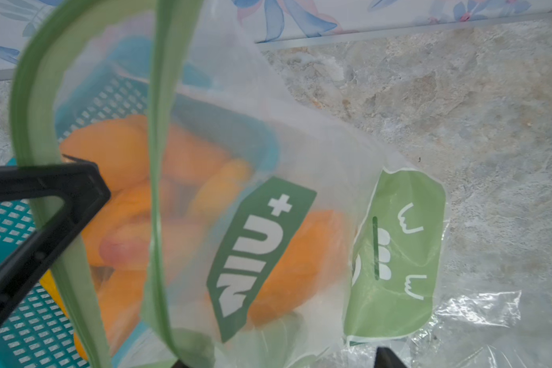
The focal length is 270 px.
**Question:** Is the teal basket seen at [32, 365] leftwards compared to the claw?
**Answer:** yes

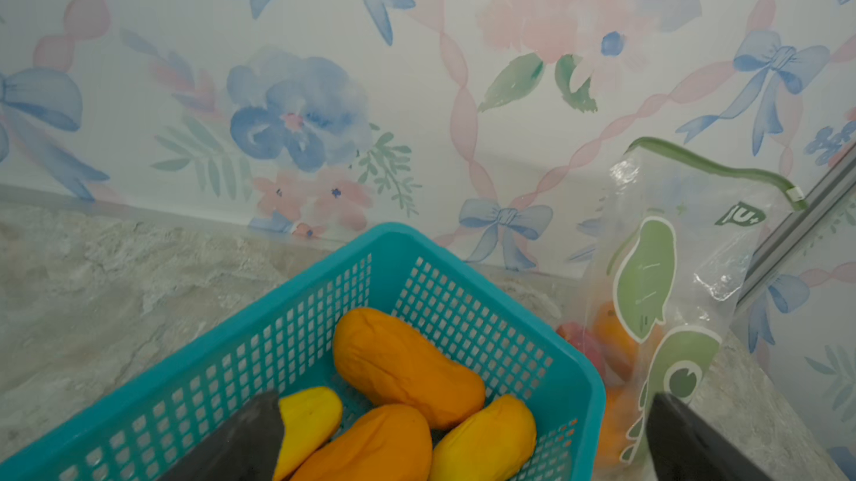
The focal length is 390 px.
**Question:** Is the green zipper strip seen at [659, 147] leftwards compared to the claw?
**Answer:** no

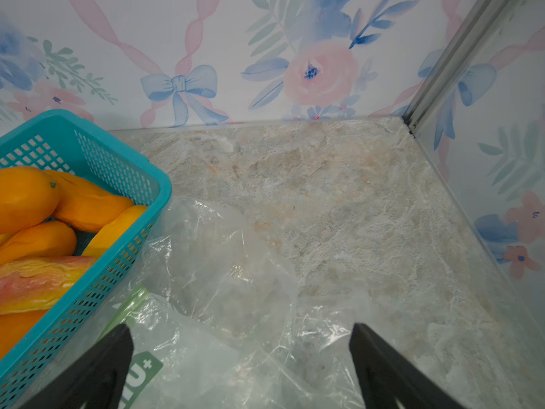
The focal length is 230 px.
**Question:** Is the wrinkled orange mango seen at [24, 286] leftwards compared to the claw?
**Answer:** yes

